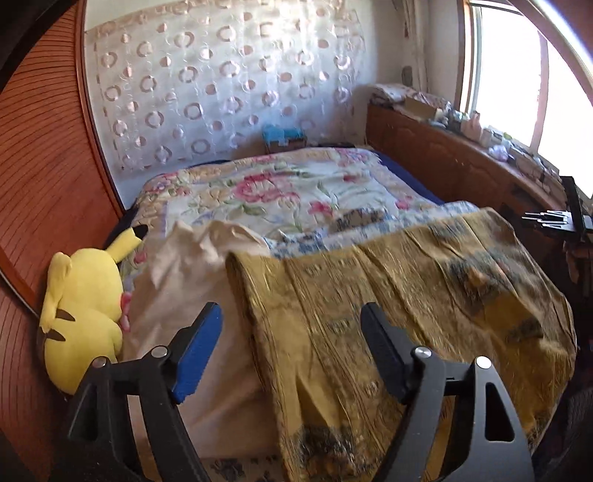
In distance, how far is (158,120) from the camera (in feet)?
4.089

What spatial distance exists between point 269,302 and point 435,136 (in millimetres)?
1627

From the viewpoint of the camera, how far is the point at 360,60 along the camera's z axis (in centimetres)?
135.2

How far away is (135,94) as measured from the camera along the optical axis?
103.3 cm

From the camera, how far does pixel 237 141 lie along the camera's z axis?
159.8cm

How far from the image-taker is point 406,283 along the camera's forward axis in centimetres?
23.5

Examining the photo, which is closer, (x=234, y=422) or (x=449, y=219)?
(x=234, y=422)

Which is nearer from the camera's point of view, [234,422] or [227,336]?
[234,422]

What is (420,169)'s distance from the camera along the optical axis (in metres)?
1.422

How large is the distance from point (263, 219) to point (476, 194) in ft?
4.163

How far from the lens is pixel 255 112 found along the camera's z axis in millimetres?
1497

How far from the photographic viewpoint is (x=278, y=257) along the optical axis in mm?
234

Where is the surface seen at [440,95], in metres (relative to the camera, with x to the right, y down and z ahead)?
(1.219, -1.248, 1.245)

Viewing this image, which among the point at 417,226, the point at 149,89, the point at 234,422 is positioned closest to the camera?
the point at 234,422

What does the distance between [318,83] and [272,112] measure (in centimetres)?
44.4

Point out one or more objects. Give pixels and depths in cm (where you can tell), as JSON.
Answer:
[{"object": "floral bedspread", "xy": [281, 189], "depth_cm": 90.5}, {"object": "wooden wardrobe door", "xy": [40, 167]}, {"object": "blue-and-white printed cloth", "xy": [315, 241], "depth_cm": 27.6}, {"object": "mustard patterned cloth", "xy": [407, 289], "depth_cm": 22.9}, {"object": "cream cloth", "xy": [192, 281], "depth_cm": 20.1}, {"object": "yellow Pikachu plush", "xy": [82, 315]}]

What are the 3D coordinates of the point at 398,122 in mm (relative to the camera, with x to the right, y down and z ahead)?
(847, -992, 1458)

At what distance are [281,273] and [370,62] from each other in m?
2.109
